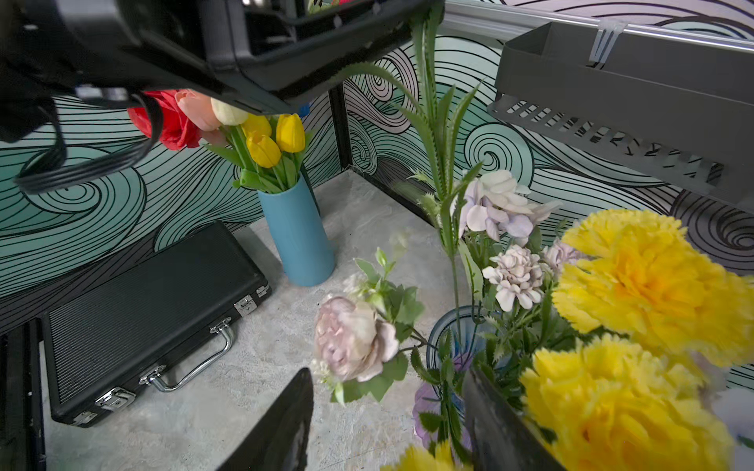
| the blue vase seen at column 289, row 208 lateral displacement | 14.9 cm to the left. |
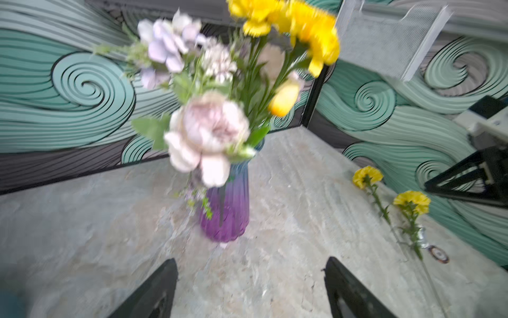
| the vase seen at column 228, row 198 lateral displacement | 3.7 cm to the left. |
